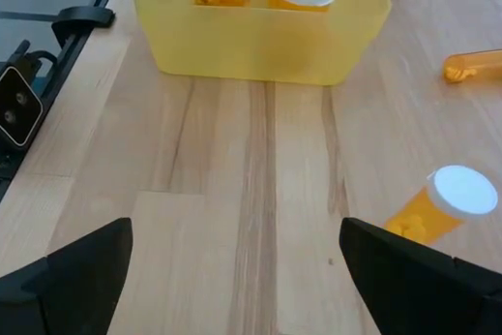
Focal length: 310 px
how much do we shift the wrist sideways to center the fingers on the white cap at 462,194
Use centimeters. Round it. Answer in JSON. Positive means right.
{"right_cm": 11}
